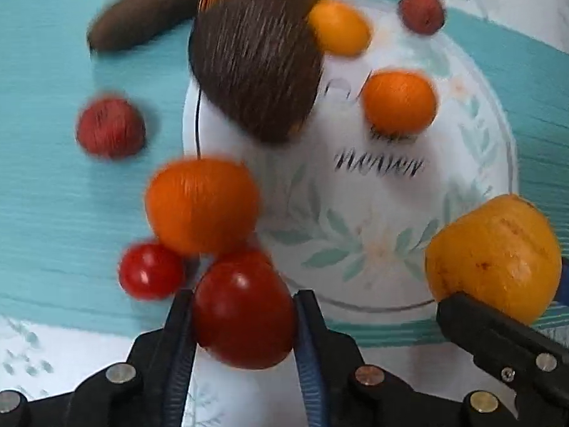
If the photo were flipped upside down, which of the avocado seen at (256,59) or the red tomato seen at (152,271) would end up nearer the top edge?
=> the red tomato
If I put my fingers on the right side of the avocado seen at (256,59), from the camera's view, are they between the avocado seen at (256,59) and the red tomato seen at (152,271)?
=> no
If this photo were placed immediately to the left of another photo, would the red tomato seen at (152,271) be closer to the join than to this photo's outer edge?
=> no
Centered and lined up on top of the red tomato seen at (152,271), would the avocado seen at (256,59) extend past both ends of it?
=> yes
